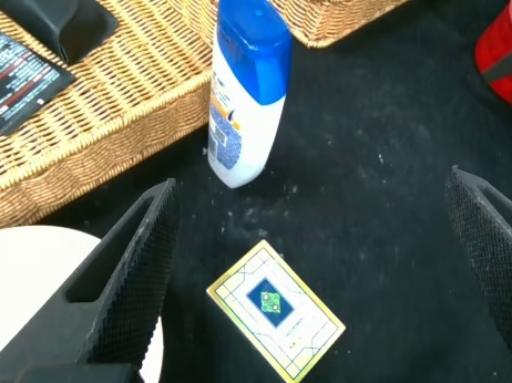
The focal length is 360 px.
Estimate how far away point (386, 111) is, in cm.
40.0
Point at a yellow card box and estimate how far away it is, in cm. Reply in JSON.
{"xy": [288, 324], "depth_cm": 27.5}
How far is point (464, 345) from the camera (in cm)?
31.3
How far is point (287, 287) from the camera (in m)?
0.286
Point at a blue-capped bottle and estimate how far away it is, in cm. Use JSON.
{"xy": [252, 37], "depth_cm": 18.1}
